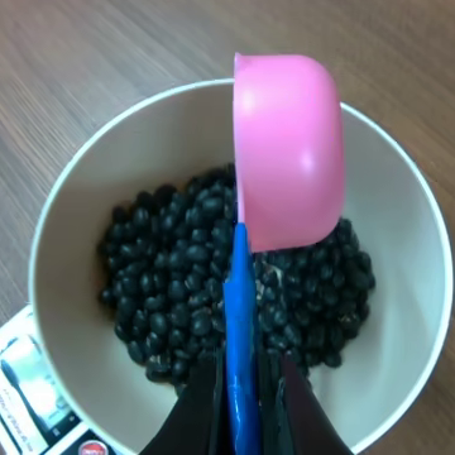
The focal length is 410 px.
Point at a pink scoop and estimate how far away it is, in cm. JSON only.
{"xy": [287, 120], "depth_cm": 12.5}
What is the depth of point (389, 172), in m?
0.185
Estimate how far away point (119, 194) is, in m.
0.205
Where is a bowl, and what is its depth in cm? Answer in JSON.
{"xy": [167, 139], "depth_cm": 20.9}
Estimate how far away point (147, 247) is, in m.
0.205
